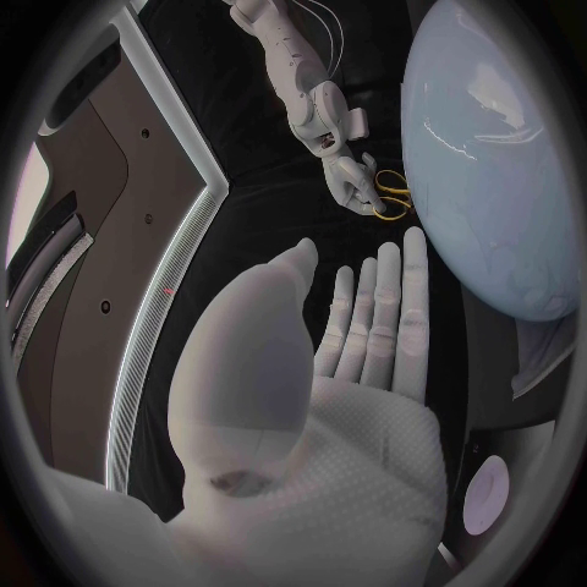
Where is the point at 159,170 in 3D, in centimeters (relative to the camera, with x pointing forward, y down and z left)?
(87.1, -75.0, 102.9)

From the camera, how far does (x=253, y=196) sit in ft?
4.216

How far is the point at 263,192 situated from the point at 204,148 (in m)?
0.674

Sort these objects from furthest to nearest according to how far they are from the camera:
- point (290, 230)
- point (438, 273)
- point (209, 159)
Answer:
point (209, 159)
point (290, 230)
point (438, 273)

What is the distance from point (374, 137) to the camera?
94.0 cm

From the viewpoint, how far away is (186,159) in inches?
40.80

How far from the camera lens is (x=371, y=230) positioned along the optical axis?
76.1 centimetres

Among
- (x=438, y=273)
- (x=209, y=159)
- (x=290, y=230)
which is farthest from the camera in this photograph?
(x=209, y=159)

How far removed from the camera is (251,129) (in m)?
1.063

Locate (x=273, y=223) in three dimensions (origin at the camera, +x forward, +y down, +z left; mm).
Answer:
(1041, -371, 144)

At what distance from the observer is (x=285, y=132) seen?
1.069 metres

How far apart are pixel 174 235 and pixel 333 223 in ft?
3.930

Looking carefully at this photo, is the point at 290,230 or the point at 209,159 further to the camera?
the point at 209,159

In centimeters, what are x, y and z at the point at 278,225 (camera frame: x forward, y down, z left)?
(101.5, -34.8, 10.9)

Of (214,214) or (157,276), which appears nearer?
(157,276)

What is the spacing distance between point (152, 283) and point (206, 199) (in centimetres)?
75.2

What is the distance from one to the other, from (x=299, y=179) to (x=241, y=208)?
511 mm

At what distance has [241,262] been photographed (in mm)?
1009

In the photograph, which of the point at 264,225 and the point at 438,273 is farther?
the point at 264,225

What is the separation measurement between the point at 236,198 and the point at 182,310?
3.006ft

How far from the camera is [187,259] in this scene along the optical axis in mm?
1213

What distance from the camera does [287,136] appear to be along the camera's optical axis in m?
1.091

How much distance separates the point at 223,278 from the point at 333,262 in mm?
697
